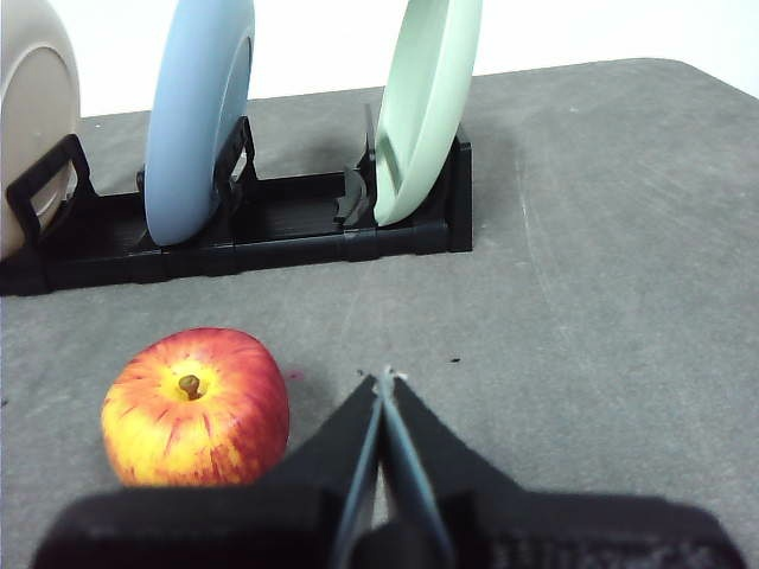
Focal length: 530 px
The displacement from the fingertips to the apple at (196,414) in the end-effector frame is 7 cm to the left, 4 cm down and 5 cm forward.
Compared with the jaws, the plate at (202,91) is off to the left.
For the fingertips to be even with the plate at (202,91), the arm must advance 19 cm.
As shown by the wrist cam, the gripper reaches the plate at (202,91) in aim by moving up.
